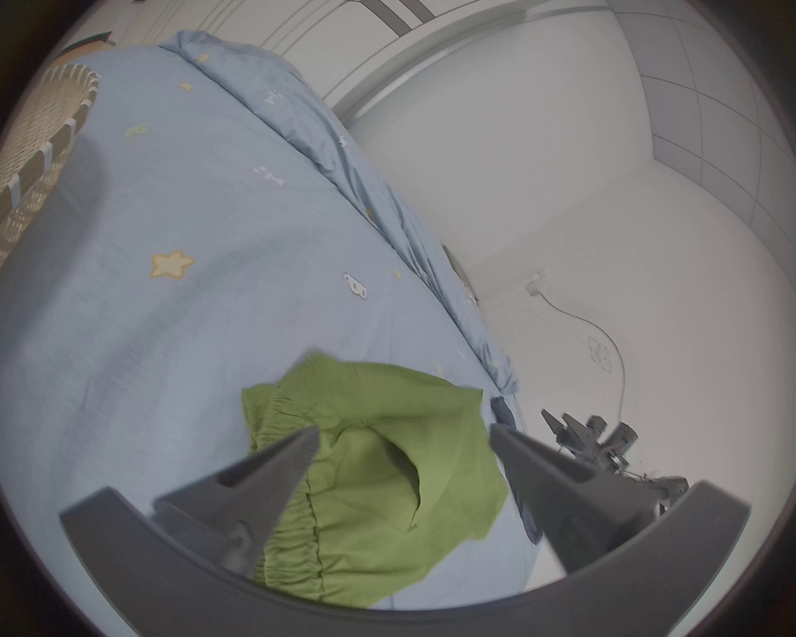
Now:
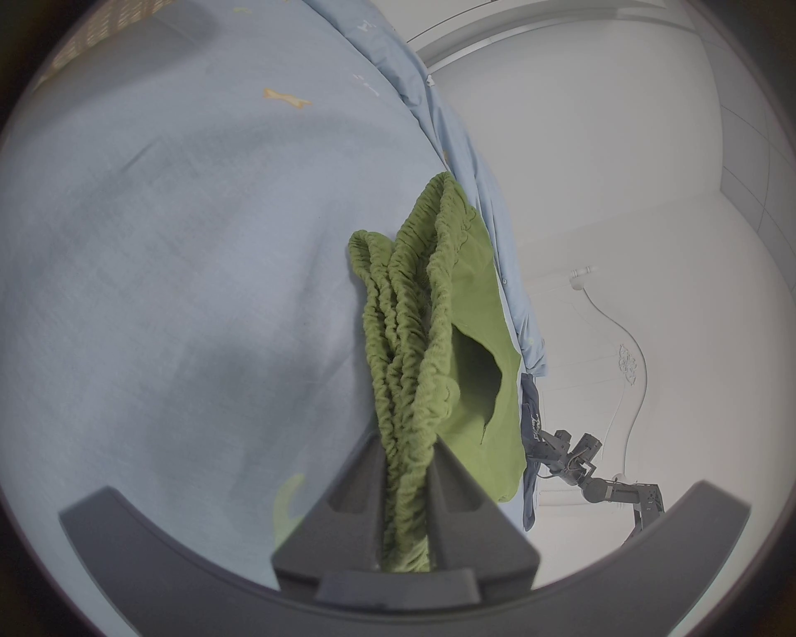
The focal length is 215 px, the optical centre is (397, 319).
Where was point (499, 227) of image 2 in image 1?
[436, 268]
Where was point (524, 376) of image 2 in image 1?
[494, 400]
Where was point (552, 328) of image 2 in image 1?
[518, 338]
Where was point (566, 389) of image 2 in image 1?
[545, 394]
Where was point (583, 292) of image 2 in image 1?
[540, 297]
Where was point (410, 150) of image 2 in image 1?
[320, 233]
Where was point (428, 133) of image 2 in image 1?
[347, 196]
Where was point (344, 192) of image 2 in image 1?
[236, 340]
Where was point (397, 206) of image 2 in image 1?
[298, 319]
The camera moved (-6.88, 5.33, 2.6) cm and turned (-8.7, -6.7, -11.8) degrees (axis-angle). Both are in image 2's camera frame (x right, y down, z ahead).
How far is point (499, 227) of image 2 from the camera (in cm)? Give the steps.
Match in image 1: (436, 268)
Lens distortion: too large to triangulate
Depth ≈ 55.8 cm
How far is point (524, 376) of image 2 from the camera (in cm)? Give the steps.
Match in image 1: (494, 400)
Lens distortion: too large to triangulate
Depth ≈ 60.4 cm
